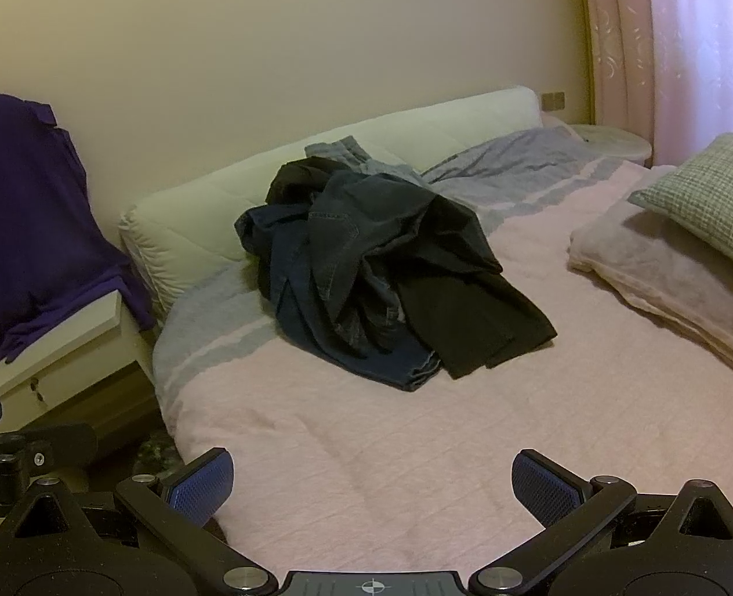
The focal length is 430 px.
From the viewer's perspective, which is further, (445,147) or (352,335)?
(445,147)

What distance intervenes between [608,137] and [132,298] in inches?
68.19

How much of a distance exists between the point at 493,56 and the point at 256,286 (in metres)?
1.159

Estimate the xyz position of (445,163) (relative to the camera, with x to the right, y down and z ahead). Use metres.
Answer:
(0.255, -0.440, 1.352)

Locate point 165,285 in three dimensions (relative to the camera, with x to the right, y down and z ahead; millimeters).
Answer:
(-558, -42, 1115)

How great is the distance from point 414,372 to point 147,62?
99.8cm

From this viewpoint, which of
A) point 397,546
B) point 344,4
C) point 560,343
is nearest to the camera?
point 397,546

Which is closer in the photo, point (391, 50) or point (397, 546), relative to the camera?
point (397, 546)

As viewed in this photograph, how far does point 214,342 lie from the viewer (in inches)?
35.57

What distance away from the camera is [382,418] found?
68.9 centimetres

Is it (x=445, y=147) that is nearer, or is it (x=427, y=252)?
(x=427, y=252)

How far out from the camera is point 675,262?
26.15 inches

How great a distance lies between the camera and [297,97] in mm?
1146

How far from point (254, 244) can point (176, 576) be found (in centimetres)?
88.6

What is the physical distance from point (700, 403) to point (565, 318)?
316mm

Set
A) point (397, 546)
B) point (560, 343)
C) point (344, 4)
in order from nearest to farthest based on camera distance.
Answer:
point (397, 546)
point (560, 343)
point (344, 4)

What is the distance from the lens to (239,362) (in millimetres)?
850

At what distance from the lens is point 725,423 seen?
1.671 feet

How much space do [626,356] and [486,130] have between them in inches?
38.65

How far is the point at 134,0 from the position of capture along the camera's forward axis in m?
0.780

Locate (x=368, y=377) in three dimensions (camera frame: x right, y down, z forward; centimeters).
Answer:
(0.4, 14.1, 76.0)

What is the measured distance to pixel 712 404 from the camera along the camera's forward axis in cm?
54.4

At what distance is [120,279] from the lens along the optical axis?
3.401 ft
